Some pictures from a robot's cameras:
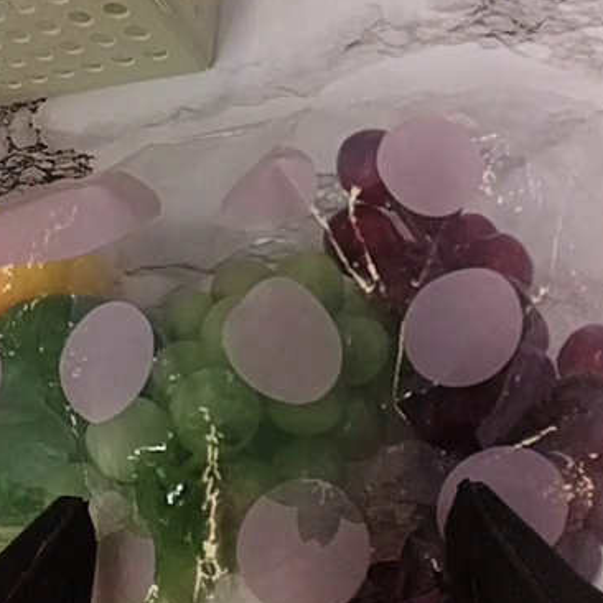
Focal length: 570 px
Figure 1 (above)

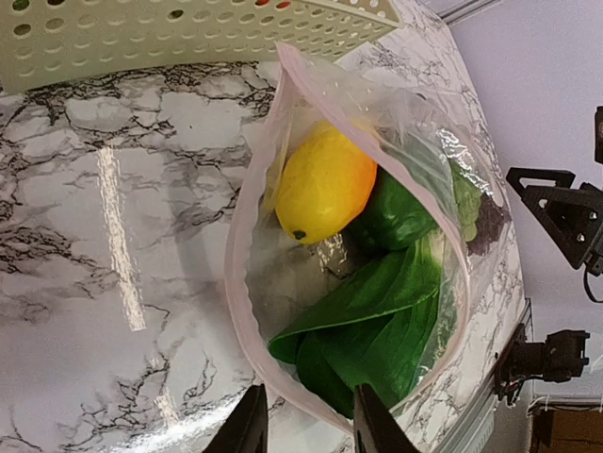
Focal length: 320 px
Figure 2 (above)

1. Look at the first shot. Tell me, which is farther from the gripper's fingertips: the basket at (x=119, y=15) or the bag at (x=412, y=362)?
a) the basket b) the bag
a
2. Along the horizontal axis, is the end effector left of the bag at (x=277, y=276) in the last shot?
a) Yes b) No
b
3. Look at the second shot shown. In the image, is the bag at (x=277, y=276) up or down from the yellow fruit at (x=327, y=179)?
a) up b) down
b
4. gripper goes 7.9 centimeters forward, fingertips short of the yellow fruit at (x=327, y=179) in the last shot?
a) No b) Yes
b
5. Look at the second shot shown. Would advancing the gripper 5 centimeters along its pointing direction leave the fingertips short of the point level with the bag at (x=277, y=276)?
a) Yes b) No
a
